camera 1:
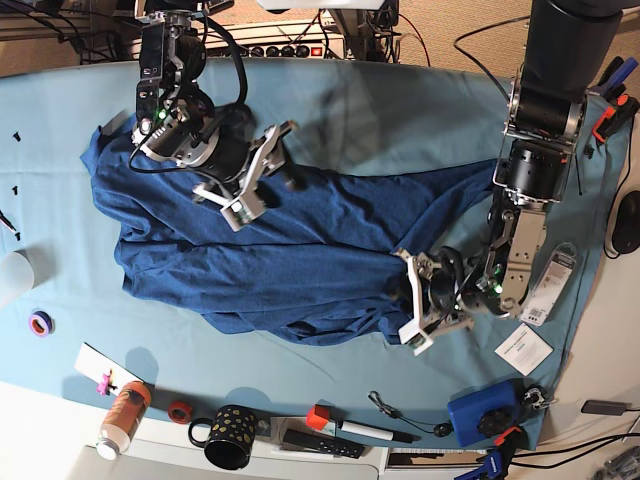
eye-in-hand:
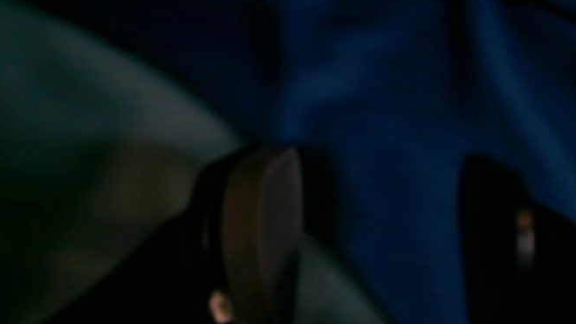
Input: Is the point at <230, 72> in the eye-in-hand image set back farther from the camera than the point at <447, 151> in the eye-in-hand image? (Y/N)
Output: Y
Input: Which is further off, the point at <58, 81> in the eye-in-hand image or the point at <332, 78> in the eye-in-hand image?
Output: the point at <58, 81> in the eye-in-hand image
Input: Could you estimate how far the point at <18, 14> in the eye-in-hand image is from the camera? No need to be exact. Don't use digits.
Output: twenty-four centimetres
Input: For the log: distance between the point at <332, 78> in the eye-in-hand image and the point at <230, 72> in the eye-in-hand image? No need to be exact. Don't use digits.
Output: four centimetres
